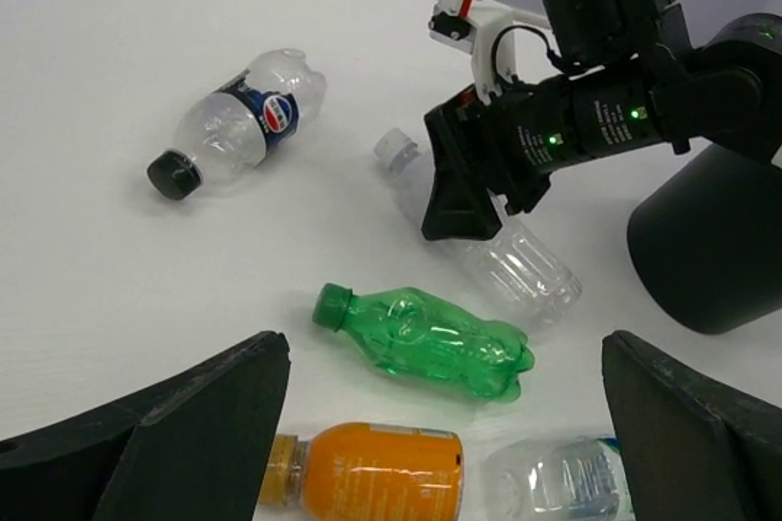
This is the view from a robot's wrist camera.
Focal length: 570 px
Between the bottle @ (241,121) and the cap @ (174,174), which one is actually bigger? the bottle
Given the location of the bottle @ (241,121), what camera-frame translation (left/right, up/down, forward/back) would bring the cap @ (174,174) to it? 33 mm right, 43 mm up, 28 mm forward
